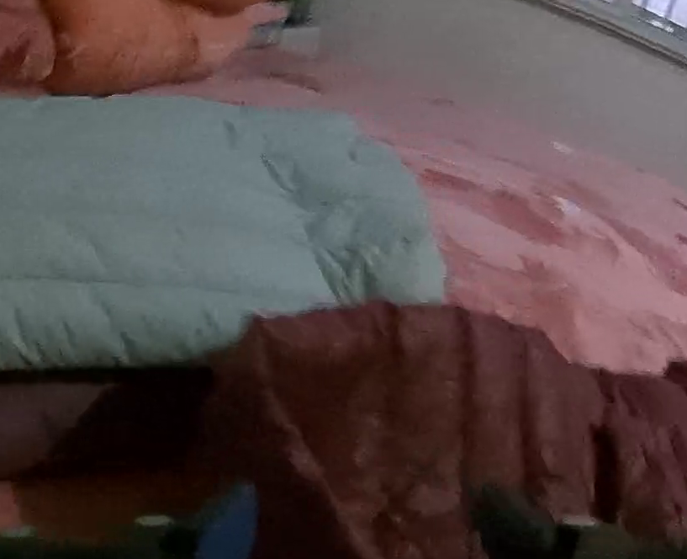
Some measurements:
camera range to point [50, 419]: 281 mm
camera range to point [534, 489]: 335 mm
camera range to point [507, 229]: 750 mm
camera range to point [441, 141]: 1041 mm
camera range to point [395, 249]: 372 mm
camera range to point [503, 419]: 347 mm
point [476, 80] z-depth: 2394 mm
